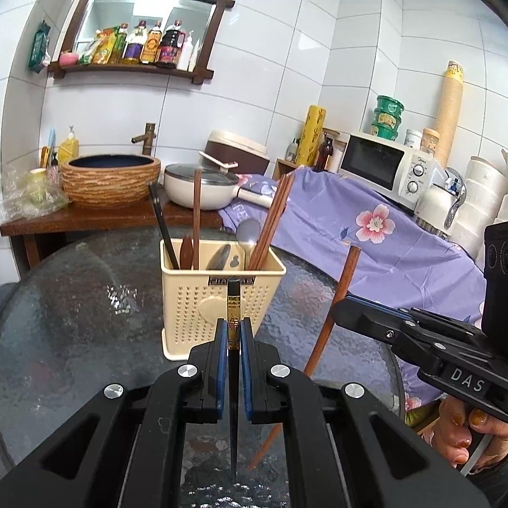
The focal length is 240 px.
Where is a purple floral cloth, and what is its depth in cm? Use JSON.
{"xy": [406, 267], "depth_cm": 64.4}
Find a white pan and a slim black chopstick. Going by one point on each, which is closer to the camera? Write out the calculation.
White pan: at (219, 187), depth: about 77.9 cm
Slim black chopstick: at (158, 210), depth: about 26.6 cm
Depths: 26.6 < 77.9
Closer: slim black chopstick
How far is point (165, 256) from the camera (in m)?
0.263
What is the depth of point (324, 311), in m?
0.488
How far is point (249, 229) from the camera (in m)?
0.310
